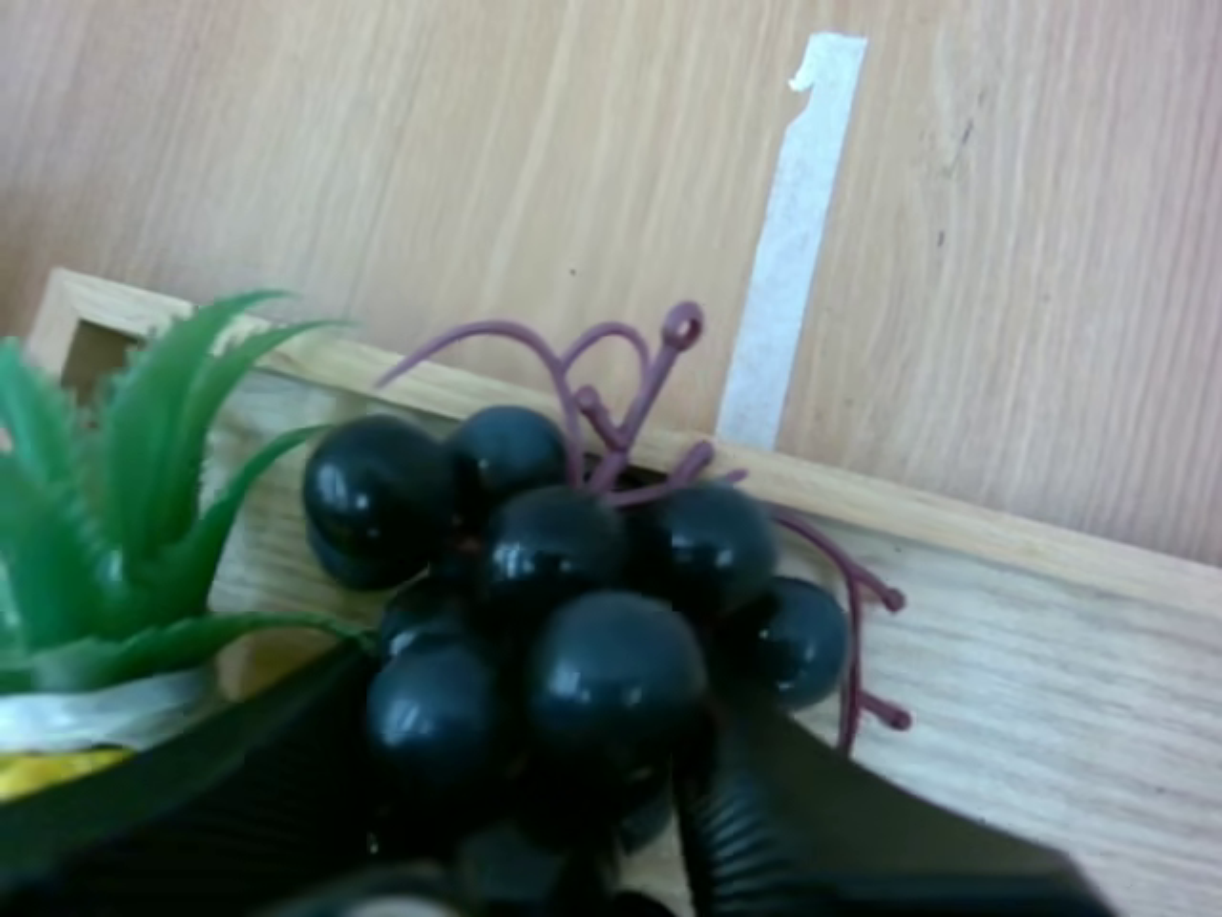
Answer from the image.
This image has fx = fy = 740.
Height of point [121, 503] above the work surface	1.8 in
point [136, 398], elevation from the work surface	1.6 in
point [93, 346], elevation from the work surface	0.8 in
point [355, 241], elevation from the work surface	0.0 in
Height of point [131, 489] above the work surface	1.7 in
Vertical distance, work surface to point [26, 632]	2.1 in
